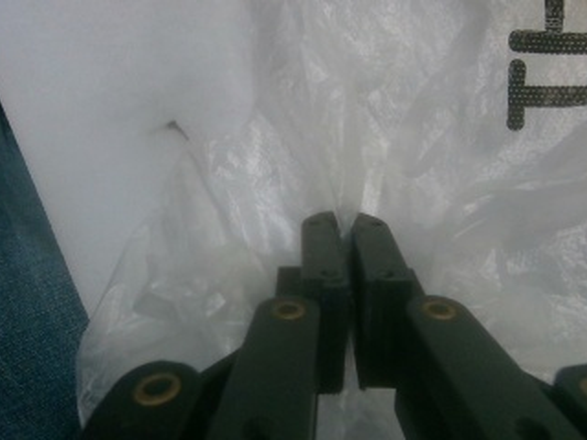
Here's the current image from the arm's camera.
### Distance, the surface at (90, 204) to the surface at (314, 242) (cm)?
Around 7.7 centimetres.

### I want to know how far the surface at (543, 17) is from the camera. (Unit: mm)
Roughly 120 millimetres.

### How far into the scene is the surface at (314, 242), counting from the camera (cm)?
Estimated at 8.8 centimetres.

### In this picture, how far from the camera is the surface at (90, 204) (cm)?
Looks like 12.4 centimetres.

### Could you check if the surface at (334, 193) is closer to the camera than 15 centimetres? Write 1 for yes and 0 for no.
1

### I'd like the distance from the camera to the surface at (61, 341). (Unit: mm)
About 145 millimetres from the camera.

